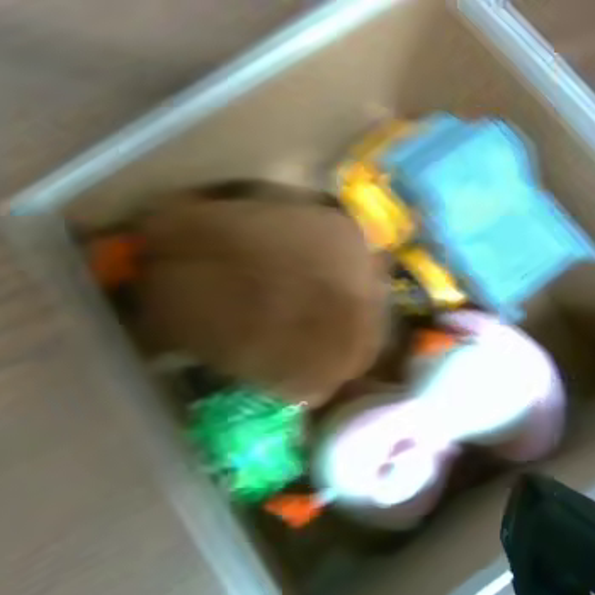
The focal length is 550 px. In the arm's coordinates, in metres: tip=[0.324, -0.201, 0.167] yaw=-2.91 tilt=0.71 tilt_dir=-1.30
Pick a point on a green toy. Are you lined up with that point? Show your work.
Green toy: at (254, 436)
Where the gripper would land if lowered vertically: (240, 471)
Error right in the image ≈ 0.005 m
Error up in the image ≈ 0.014 m
Image right, in the arm's axes = (cos(yaw), sin(yaw)) = (cos(-2.91), sin(-2.91)) = (-0.973, -0.230)
Image up, in the arm's axes = (-sin(yaw), cos(yaw)) = (0.230, -0.973)
Move = error right * image right + error up * image up = 0.005 * (-0.973, -0.230) + 0.014 * (0.230, -0.973) = (-0.002, -0.015) m
Target = tip + move = (0.324, -0.201) + (-0.002, -0.015) = (0.322, -0.216) m
Distance to move = sqrt((-0.002)^2 + (-0.015)^2) = 0.015 m
Lined up (within 0.02 m)? 0.015 < 0.02, so yes
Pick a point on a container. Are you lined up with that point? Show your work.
Container: at (177, 130)
Where the gripper would land if lowered vertically: (240, 471)
Error right in the image ≈ -0.023 m
Error up in the image ≈ 0.123 m
Image right, in the arm's axes = (cos(yaw), sin(yaw)) = (cos(-2.91), sin(-2.91)) = (-0.973, -0.230)
Image up, in the arm's axes = (-sin(yaw), cos(yaw)) = (0.230, -0.973)
Move = error right * image right + error up * image up = -0.023 * (-0.973, -0.230) + 0.123 * (0.230, -0.973) = (0.051, -0.114) m
Target = tip + move = (0.324, -0.201) + (0.051, -0.114) = (0.375, -0.315) m
Distance to move = sqrt(0.051^2 + (-0.114)^2) = 0.125 m
Lined up (within 0.02 m)? 0.125 >= 0.02, so no
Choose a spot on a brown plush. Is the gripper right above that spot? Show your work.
Brown plush: at (262, 296)
Where the gripper would land if lowered vertically: (240, 471)
Error right in the image ≈ 0.008 m
Error up in the image ≈ 0.061 m
Image right, in the arm's axes = (cos(yaw), sin(yaw)) = (cos(-2.91), sin(-2.91)) = (-0.973, -0.230)
Image up, in the arm's axes = (-sin(yaw), cos(yaw)) = (0.230, -0.973)
Move = error right * image right + error up * image up = 0.008 * (-0.973, -0.230) + 0.061 * (0.230, -0.973) = (0.006, -0.061) m
Target = tip + move = (0.324, -0.201) + (0.006, -0.061) = (0.330, -0.262) m
Distance to move = sqrt(0.006^2 + (-0.061)^2) = 0.061 m
Lined up (within 0.02 m)? 0.061 >= 0.02, so no
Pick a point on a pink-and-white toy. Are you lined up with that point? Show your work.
Pink-and-white toy: at (451, 422)
Where the gripper would land if lowered vertically: (240, 471)
Error right in the image ≈ 0.081 m
Error up in the image ≈ 0.019 m
Image right, in the arm's axes = (cos(yaw), sin(yaw)) = (cos(-2.91), sin(-2.91)) = (-0.973, -0.230)
Image up, in the arm's axes = (-sin(yaw), cos(yaw)) = (0.230, -0.973)
Move = error right * image right + error up * image up = 0.081 * (-0.973, -0.230) + 0.019 * (0.230, -0.973) = (-0.074, -0.037) m
Target = tip + move = (0.324, -0.201) + (-0.074, -0.037) = (0.250, -0.238) m
Distance to move = sqrt((-0.074)^2 + (-0.037)^2) = 0.083 m
Lined up (within 0.02 m)? 0.083 >= 0.02, so no
